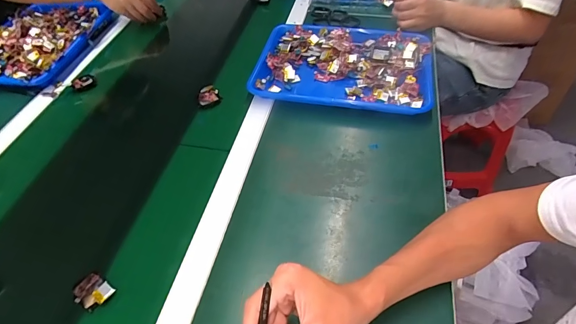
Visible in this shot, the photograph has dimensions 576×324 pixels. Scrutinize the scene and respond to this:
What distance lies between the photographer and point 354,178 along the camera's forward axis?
1.778 ft

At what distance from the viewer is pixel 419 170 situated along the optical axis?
543 mm

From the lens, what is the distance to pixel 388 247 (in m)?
0.47

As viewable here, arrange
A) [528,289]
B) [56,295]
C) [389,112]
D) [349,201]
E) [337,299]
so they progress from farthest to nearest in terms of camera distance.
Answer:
1. [56,295]
2. [528,289]
3. [389,112]
4. [349,201]
5. [337,299]

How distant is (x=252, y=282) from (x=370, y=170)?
0.24 m

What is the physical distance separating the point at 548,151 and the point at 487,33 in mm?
793

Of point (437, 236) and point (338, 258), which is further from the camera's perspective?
point (338, 258)

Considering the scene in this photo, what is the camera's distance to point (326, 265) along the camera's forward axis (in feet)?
1.50

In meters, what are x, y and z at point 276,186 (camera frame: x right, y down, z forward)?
(-0.017, 0.036, 0.537)

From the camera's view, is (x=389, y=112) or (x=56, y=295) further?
(x=56, y=295)

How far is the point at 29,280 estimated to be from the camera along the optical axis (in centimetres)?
117.8

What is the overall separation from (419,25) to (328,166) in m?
0.43

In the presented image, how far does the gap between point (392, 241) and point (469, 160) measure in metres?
1.13

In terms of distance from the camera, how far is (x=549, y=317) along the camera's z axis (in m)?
1.05

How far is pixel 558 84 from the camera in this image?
1.32m

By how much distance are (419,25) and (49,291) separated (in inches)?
55.73

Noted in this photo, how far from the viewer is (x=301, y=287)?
0.33 meters

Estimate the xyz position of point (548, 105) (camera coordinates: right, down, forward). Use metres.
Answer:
(1.044, -0.226, 1.421)

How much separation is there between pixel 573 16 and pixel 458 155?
0.57 meters

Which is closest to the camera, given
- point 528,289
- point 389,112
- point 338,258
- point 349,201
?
point 338,258

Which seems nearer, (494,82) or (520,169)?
(494,82)

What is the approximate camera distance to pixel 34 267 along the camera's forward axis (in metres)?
1.20

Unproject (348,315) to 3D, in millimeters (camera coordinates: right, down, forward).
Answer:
(56, 141, 329)
